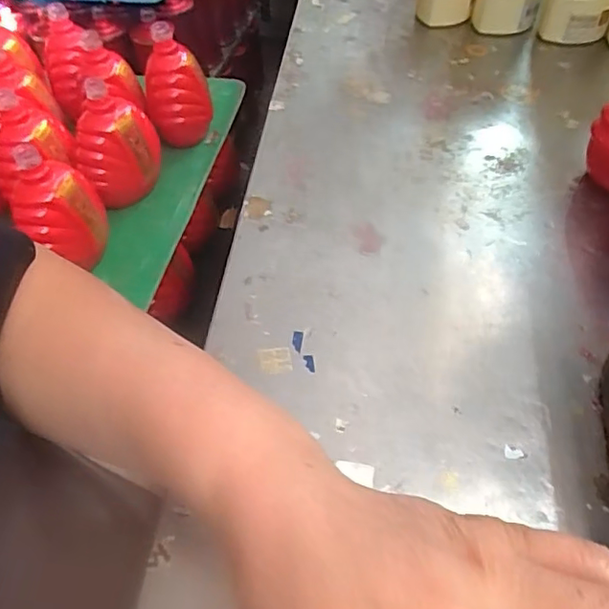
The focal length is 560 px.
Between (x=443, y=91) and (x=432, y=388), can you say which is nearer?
(x=432, y=388)

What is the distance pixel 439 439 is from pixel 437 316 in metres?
0.11

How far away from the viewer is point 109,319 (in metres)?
0.29

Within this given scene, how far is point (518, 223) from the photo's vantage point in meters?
0.54

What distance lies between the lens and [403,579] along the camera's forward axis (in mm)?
172

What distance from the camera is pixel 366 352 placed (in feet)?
1.42

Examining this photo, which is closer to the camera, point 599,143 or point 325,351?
point 325,351

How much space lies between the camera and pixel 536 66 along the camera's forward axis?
28.25 inches

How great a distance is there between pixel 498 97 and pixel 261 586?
64.6 cm

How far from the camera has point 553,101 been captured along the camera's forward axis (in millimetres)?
657

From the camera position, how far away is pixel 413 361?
0.43m

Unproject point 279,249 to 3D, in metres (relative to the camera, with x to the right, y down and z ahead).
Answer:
(-0.023, -0.050, 0.509)

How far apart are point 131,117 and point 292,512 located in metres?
0.67

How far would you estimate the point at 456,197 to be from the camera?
55.7 cm

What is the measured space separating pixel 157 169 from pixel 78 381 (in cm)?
60.0

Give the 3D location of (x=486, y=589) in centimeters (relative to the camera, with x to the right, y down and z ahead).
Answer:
(5.6, 8.8, 17.3)

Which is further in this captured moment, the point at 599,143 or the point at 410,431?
the point at 599,143

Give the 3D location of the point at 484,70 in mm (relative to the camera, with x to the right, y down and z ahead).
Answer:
(227, -296, 713)

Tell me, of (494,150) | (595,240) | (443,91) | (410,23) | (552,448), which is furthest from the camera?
(410,23)

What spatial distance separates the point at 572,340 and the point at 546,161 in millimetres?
232

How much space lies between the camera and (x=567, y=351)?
17.19 inches

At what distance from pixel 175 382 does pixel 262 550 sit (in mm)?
91

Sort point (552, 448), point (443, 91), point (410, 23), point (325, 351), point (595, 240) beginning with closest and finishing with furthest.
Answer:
point (552, 448)
point (325, 351)
point (595, 240)
point (443, 91)
point (410, 23)
